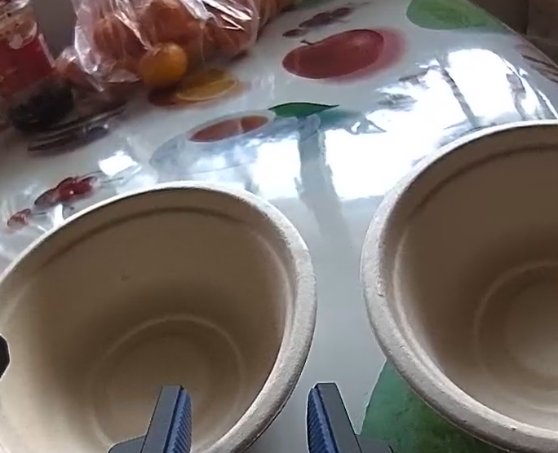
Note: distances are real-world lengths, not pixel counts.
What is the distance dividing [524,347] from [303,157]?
0.164 metres

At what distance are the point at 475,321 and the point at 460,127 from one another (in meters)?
0.134

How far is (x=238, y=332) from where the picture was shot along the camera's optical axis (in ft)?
0.624

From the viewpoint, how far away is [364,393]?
0.555 feet

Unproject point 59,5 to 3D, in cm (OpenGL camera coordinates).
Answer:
(-29.6, 31.3, -59.9)

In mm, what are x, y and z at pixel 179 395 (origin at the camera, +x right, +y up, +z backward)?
(-23, -39, -111)

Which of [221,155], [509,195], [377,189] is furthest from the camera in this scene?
[221,155]

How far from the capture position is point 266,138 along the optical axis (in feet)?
1.013

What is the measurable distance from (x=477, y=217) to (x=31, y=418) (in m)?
0.182

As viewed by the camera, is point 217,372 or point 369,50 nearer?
point 217,372

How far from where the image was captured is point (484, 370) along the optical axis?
0.160 m

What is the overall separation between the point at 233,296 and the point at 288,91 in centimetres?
20.3

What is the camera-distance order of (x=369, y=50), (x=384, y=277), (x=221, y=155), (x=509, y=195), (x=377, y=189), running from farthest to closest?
(x=369, y=50) > (x=221, y=155) > (x=377, y=189) > (x=509, y=195) > (x=384, y=277)

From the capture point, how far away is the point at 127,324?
204 millimetres

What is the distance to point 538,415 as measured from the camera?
14.1 centimetres

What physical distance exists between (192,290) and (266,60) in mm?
264

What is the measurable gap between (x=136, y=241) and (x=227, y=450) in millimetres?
109

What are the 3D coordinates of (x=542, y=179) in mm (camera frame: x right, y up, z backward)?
(102, 20, -175)

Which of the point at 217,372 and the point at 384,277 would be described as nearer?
the point at 384,277

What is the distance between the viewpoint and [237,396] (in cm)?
17.3

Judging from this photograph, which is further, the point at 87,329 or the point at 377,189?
the point at 377,189

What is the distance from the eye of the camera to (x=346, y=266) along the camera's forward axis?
21.6cm

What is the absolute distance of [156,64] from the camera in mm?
390
